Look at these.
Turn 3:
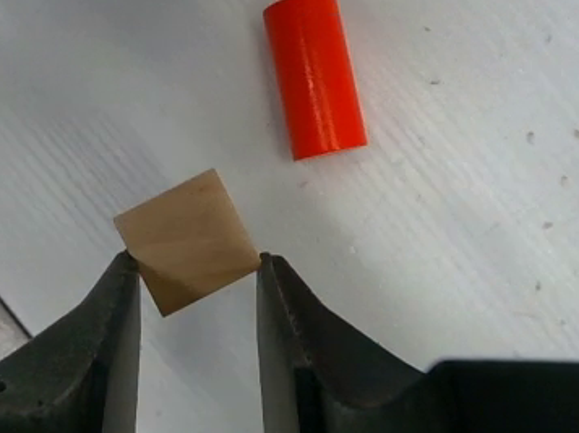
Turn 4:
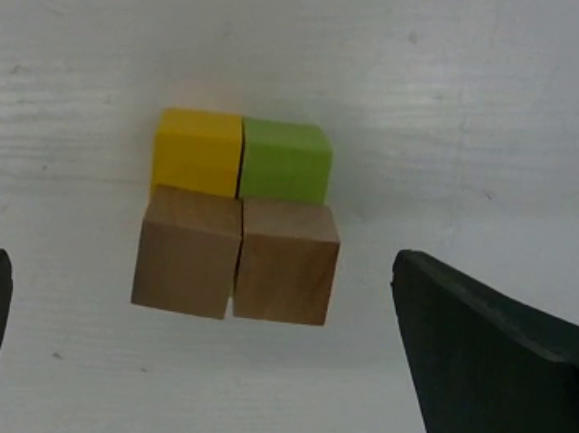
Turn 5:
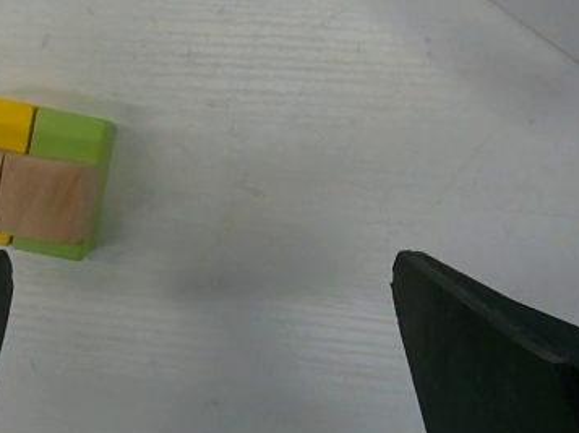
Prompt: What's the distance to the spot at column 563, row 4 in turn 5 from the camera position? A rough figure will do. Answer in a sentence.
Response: Along the camera's viewing axis, the spot at column 563, row 4 in turn 5 is 21 cm out.

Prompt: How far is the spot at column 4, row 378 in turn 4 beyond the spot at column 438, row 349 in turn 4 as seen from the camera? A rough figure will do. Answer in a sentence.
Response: Behind the spot at column 438, row 349 in turn 4, at a greater camera distance, sits the spot at column 4, row 378 in turn 4, by 10 cm.

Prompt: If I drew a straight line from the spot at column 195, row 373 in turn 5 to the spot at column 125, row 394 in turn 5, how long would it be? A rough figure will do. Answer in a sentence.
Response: Measured in 3D, the distance from the spot at column 195, row 373 in turn 5 to the spot at column 125, row 394 in turn 5 is 3 cm.

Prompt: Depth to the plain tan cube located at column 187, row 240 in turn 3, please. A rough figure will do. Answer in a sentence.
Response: The estimated depth of the plain tan cube located at column 187, row 240 in turn 3 from the camera is 13 cm.

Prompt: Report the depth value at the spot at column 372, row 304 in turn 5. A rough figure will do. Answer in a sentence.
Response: By my estimate, the spot at column 372, row 304 in turn 5 is 24 cm from the camera.

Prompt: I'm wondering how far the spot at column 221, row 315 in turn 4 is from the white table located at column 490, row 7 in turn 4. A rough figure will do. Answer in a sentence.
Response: The 3D distance between the white table located at column 490, row 7 in turn 4 and the spot at column 221, row 315 in turn 4 comes to 11 cm.

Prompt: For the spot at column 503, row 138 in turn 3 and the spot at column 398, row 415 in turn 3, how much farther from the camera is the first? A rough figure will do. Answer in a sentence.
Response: Compared with the spot at column 398, row 415 in turn 3, the spot at column 503, row 138 in turn 3 is farther from the lens by 16 cm.

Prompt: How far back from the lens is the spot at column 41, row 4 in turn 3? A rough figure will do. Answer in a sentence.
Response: From the lens, the spot at column 41, row 4 in turn 3 is about 20 cm away.

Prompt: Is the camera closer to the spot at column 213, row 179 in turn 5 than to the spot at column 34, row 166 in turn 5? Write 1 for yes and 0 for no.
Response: 0

